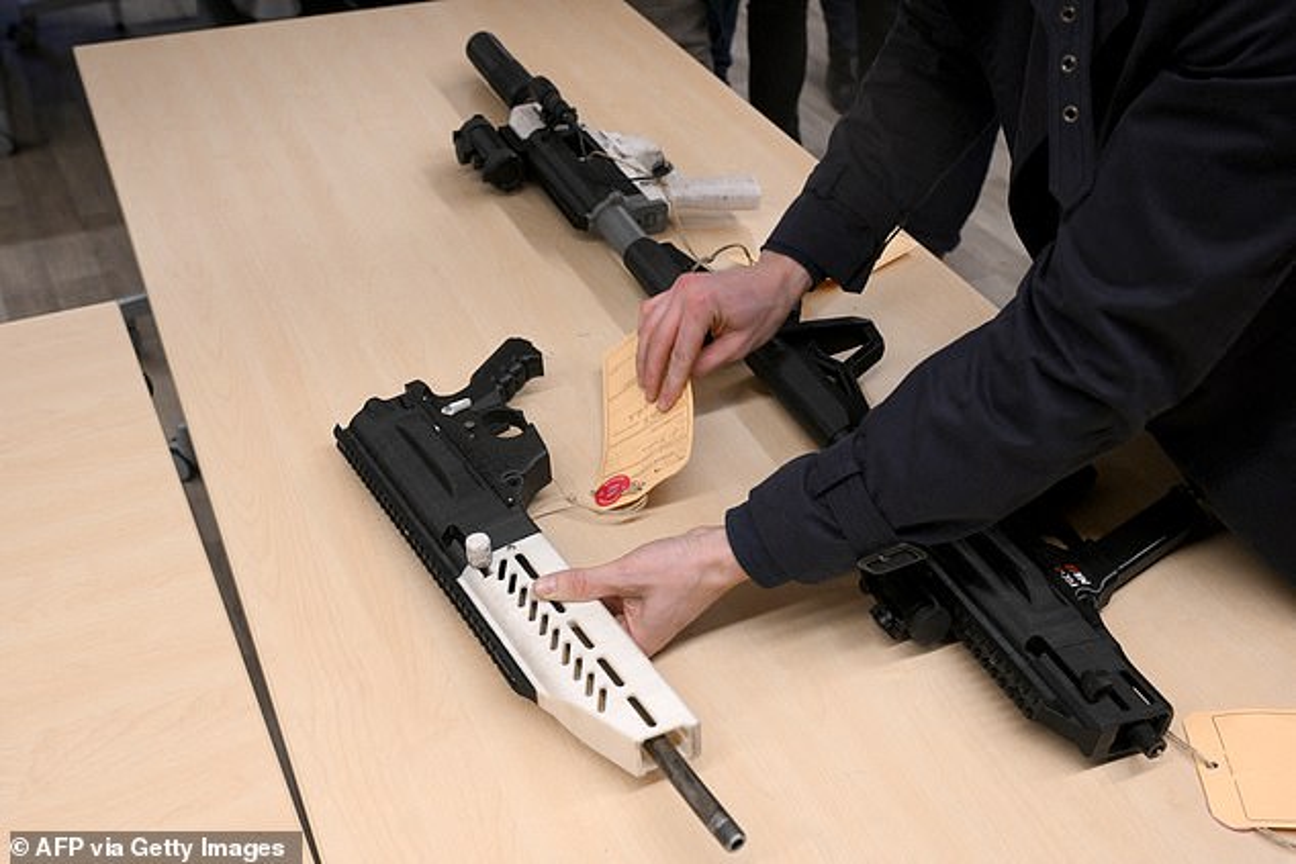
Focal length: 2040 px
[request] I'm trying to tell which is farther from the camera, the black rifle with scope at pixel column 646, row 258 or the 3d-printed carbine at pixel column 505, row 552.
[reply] It's the black rifle with scope.
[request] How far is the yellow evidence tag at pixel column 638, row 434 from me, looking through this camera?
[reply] Around 5.8 ft.
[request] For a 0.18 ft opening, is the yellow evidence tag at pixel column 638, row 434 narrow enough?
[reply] no
